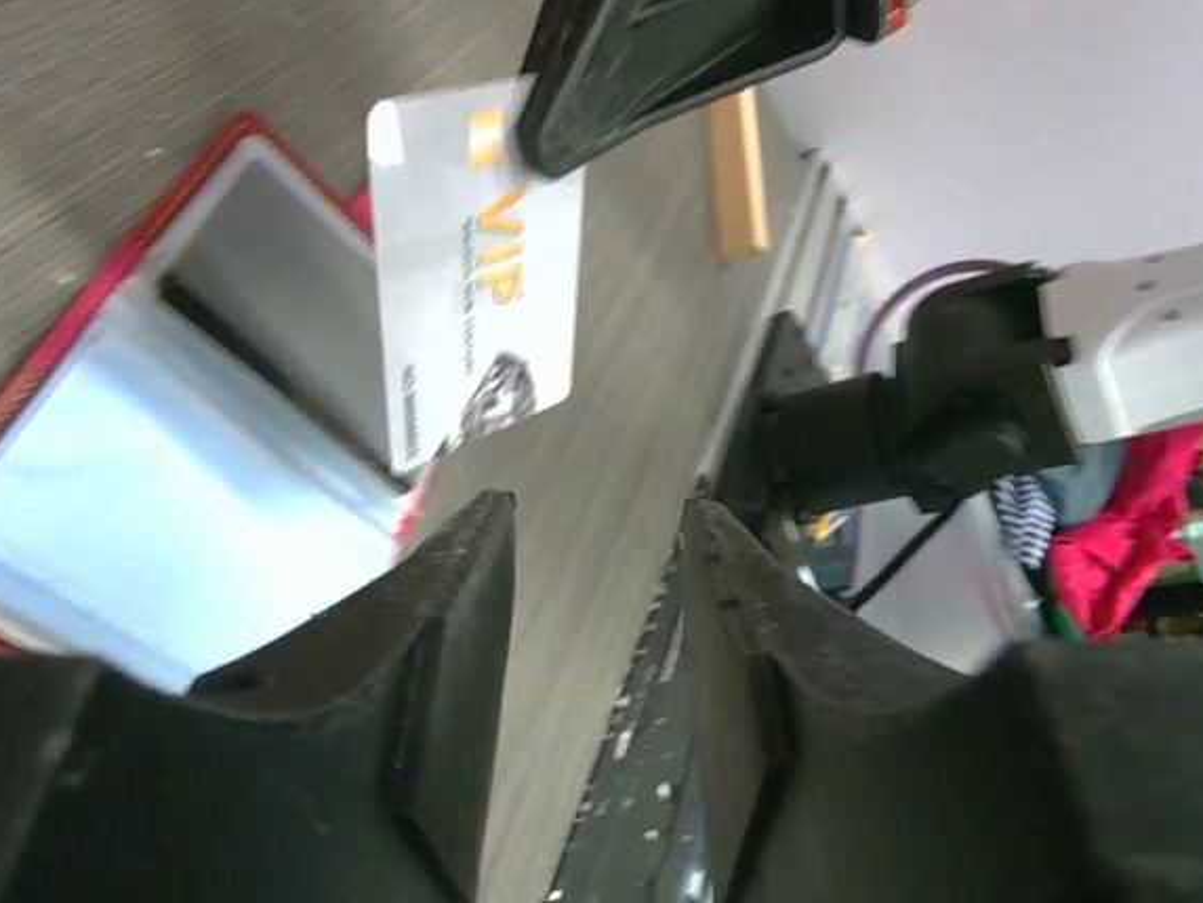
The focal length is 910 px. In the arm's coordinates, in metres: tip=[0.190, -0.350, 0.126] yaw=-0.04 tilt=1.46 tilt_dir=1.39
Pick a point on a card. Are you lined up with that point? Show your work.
Card: at (476, 219)
Going straight down, the gripper lands at: (238, 621)
Gap right in the image: about -0.011 m, ignoring height (the point only appears right of the landing spot because of the viewpoint)
Gap up in the image: about 0.067 m
Image right, in the arm's axes = (cos(yaw), sin(yaw)) = (cos(-0.04), sin(-0.04)) = (0.999, -0.040)
Image up, in the arm's axes = (-sin(yaw), cos(yaw)) = (0.040, 0.999)
Move = gap right * image right + gap up * image up = -0.011 * (0.999, -0.040) + 0.067 * (0.040, 0.999) = (-0.008, 0.067) m
Target = tip + move = (0.190, -0.350) + (-0.008, 0.067) = (0.182, -0.283) m
Distance to move = sqrt((-0.008)^2 + 0.067^2) = 0.067 m
Lined up (within 0.02 m)? 0.067 >= 0.02, so no
